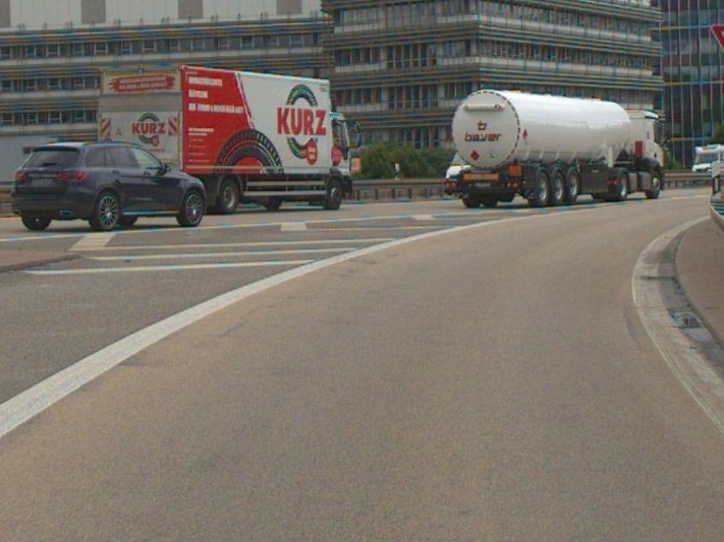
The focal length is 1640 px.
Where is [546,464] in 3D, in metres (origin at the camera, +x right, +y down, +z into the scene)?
(0.92, 0.92, 8.36)

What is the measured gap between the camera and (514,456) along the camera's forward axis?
8.57 m

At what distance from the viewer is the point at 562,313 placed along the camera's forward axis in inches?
629

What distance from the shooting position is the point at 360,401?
10262 millimetres

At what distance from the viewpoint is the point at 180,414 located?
9732 millimetres

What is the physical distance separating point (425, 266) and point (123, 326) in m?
8.31

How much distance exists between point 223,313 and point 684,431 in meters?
6.88

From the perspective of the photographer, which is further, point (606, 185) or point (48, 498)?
point (606, 185)

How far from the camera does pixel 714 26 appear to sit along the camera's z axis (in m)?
21.3

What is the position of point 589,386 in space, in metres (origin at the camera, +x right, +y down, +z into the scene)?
(1.52, 0.74, 11.11)

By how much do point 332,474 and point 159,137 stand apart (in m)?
31.5

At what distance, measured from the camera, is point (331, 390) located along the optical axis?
10.7 meters

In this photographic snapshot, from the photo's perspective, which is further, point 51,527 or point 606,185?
point 606,185

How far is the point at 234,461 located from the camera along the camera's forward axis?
27.3 feet

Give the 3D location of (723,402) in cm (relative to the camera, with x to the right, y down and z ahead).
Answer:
(229, 79, 1052)

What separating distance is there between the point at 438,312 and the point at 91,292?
13.2ft

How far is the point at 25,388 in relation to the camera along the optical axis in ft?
35.0

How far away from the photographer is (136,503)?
24.1ft

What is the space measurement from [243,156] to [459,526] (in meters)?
35.8

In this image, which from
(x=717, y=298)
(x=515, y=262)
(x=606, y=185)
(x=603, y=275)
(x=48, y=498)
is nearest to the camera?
(x=48, y=498)

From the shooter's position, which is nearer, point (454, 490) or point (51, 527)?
point (51, 527)

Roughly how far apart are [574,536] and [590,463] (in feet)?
5.24

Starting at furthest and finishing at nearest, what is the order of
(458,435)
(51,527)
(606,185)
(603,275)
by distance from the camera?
(606,185), (603,275), (458,435), (51,527)
